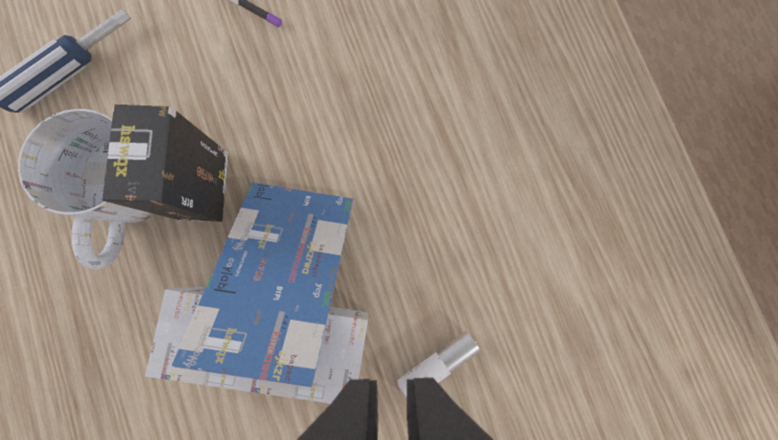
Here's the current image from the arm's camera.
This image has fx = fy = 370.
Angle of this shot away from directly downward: 8°
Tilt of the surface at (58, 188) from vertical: 1°
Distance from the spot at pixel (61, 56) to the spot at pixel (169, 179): 17.5 centimetres
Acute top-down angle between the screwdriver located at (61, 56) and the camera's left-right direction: 42°
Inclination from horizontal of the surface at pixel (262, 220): 28°
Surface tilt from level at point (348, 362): 0°
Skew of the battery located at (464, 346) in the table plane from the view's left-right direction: 34°
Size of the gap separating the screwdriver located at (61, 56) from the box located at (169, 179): 10.6 centimetres
